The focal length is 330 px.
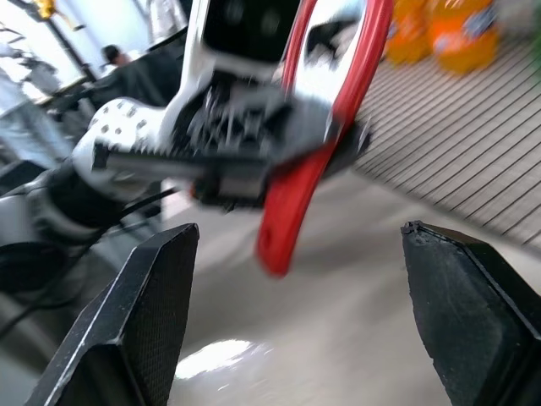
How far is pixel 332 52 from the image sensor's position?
0.11 metres

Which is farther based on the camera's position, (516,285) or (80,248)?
(80,248)

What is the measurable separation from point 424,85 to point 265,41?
28.7 centimetres

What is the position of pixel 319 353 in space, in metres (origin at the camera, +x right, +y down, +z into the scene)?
(0.029, 0.086, 0.188)

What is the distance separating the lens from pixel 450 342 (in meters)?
0.07

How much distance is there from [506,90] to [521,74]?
1.13 inches

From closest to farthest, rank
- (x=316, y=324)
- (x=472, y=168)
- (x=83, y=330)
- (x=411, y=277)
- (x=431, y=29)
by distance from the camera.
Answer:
(x=83, y=330) → (x=411, y=277) → (x=316, y=324) → (x=472, y=168) → (x=431, y=29)

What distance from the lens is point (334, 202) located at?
0.934 ft

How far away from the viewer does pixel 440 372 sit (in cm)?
7.7

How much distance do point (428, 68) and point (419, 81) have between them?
3.2 cm

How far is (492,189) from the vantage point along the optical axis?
0.744ft

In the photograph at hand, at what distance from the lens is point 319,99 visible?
0.10m

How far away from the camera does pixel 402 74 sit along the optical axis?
16.70 inches

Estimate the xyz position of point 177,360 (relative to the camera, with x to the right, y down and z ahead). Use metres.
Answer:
(-0.021, 0.037, 0.077)

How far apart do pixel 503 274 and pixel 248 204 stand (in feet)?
0.32

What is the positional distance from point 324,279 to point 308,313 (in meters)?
0.03

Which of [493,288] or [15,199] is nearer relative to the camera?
[493,288]

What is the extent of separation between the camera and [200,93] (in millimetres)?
164

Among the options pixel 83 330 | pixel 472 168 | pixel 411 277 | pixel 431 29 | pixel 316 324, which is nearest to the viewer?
pixel 83 330

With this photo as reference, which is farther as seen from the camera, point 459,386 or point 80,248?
point 80,248

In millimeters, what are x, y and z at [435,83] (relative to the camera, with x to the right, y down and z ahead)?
(188, -132, 371)

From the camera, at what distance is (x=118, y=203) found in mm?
269

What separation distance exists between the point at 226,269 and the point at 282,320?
7.6 centimetres
